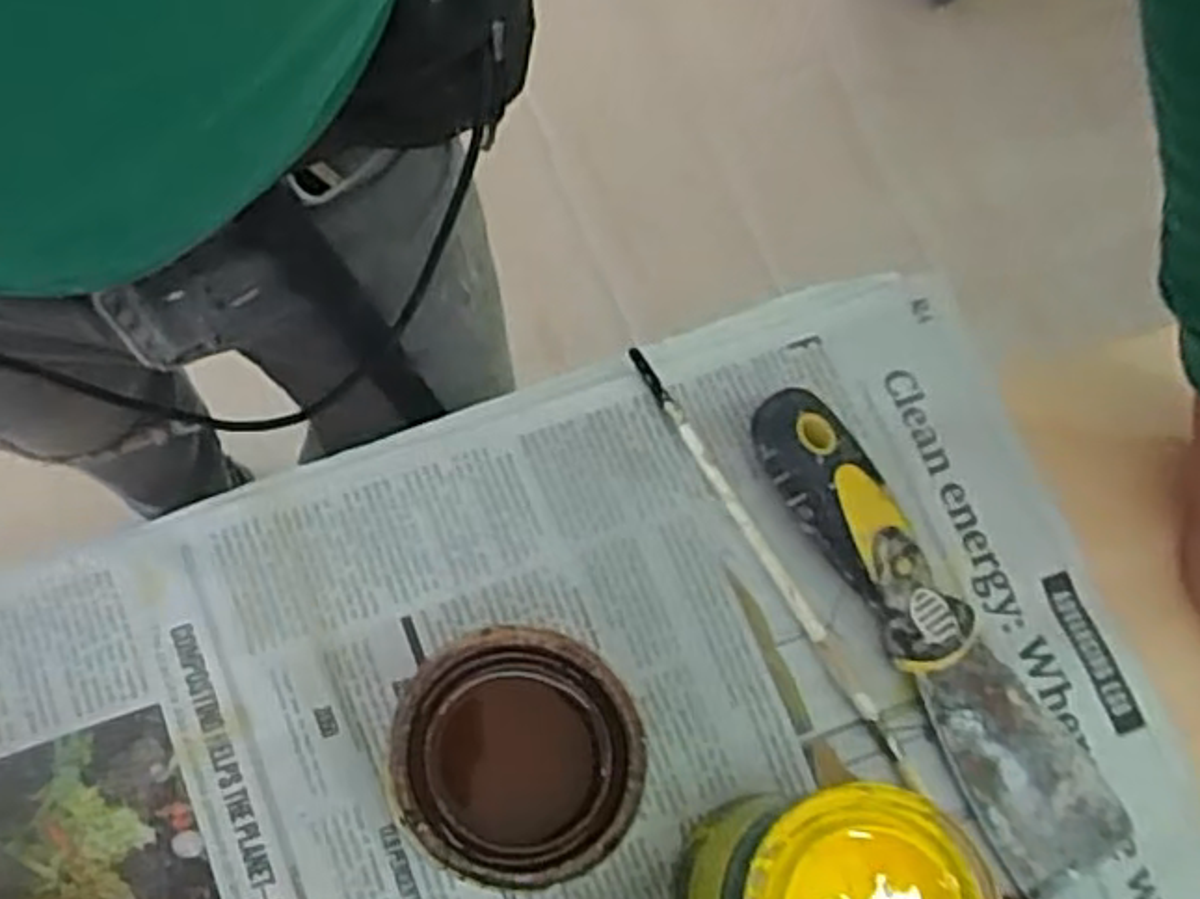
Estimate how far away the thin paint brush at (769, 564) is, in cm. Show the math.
Opposite edges: (635, 347), (914, 790)
Real size across the view ≈ 19.2 cm
Apparent size = sqrt((914 - 635)^2 + (790 - 347)^2) = 524 px
Focal length ≈ 1120 px
Distance from the camera = focal length * real size / apparent size = 1120 * 19.2 / 524 = 41.0 cm
